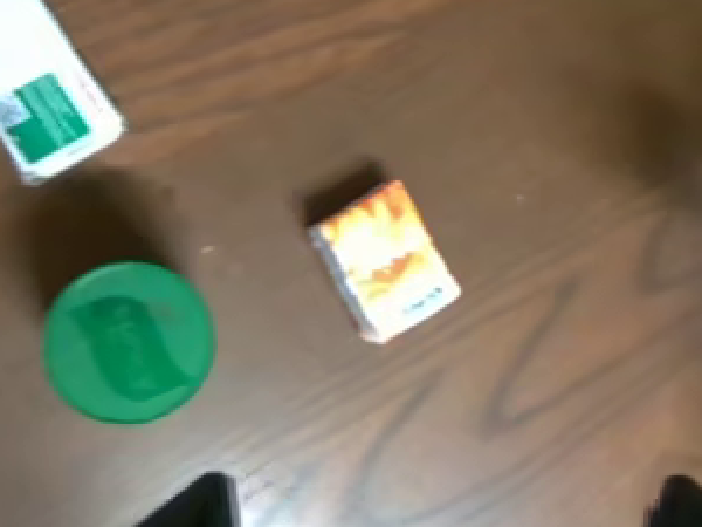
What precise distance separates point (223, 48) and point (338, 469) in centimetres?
23.5

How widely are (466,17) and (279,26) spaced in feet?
0.369

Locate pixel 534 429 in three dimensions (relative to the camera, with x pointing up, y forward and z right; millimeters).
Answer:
(-102, 461, 114)

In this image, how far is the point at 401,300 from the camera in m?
0.403

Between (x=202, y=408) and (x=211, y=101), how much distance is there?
159 millimetres

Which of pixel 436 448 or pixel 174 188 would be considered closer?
pixel 174 188

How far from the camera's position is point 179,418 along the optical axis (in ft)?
1.323

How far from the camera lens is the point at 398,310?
40.3cm

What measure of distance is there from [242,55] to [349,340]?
16.5cm

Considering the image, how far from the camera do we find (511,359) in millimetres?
456

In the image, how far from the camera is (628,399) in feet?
1.572

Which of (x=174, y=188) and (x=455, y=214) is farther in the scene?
(x=455, y=214)

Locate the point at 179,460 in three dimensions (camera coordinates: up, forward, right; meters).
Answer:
(-0.100, 0.404, -0.086)

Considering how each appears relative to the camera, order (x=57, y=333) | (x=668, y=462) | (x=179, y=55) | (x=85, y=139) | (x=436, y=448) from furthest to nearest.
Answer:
(x=668, y=462) → (x=436, y=448) → (x=179, y=55) → (x=85, y=139) → (x=57, y=333)

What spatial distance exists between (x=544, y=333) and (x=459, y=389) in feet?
0.213

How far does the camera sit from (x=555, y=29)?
0.461 meters

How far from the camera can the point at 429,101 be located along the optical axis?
438 mm

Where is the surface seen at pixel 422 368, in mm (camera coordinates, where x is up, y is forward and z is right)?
(-61, 440, 42)

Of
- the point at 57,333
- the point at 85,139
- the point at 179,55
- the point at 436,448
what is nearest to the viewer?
the point at 57,333

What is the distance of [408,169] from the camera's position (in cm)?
43.6

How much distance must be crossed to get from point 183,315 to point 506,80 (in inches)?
9.68

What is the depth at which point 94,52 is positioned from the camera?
38.8 centimetres

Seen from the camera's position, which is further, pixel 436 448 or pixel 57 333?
pixel 436 448
